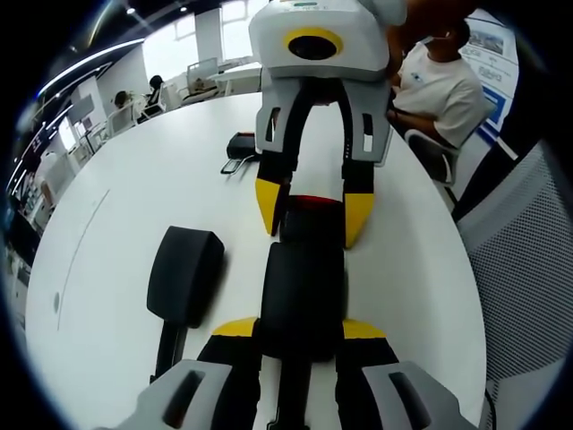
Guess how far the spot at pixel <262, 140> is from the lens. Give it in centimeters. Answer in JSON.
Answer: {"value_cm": 13.7}
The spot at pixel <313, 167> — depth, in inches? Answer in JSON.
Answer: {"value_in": 9.0}
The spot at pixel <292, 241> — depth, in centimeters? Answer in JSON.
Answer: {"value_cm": 13.9}
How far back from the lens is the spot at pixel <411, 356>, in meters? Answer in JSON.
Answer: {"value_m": 0.102}
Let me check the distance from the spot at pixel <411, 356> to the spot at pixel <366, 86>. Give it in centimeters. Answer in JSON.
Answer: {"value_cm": 20.2}
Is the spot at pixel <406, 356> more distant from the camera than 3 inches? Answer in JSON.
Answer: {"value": true}
